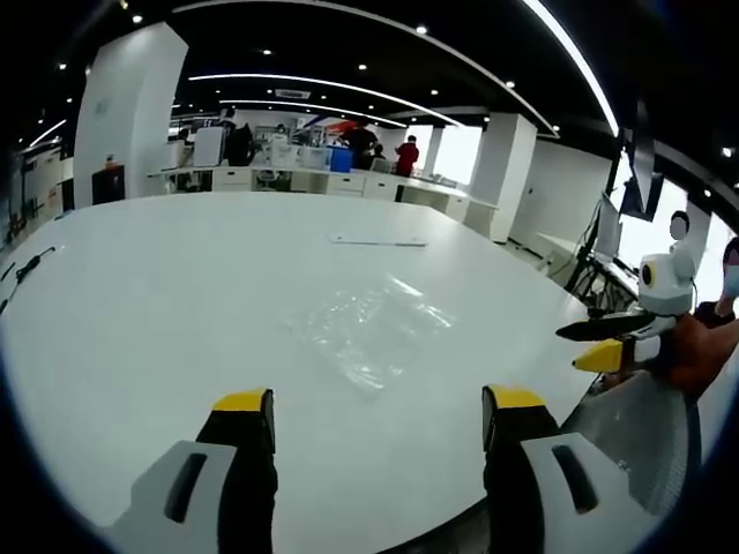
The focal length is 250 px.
closest between the point at <385, 349> and the flat strip @ <378, 240>: the point at <385, 349>
the point at <229, 214>/the point at <219, 411> farther from lens: the point at <229, 214>
the point at <467, 428> camera distance: 21.4 centimeters
more remote of the point at <314, 114> and the point at <502, 240>: the point at <314, 114>
